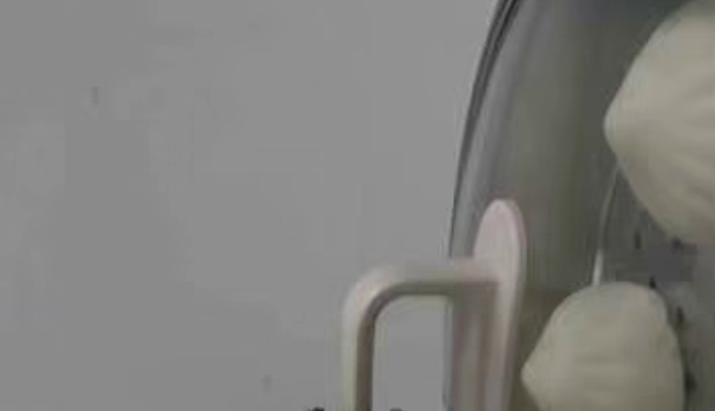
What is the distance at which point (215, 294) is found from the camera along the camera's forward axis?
515 millimetres

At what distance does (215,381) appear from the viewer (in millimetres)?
511

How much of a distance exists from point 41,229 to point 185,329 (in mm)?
135

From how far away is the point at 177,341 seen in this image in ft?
1.67

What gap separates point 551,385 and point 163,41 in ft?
1.29

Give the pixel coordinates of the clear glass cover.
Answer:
(568, 136)

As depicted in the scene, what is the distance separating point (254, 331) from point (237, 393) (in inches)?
2.03

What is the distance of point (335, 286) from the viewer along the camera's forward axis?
0.53m

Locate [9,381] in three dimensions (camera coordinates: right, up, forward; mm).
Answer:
(-272, -137, 495)

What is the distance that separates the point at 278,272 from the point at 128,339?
0.421ft

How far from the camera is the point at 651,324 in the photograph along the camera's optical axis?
0.27m

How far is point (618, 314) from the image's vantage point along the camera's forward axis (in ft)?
0.90

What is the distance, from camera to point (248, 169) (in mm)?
522

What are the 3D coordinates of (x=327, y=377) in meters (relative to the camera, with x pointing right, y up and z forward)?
(-0.025, -0.138, 0.522)

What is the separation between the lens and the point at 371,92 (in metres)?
0.54
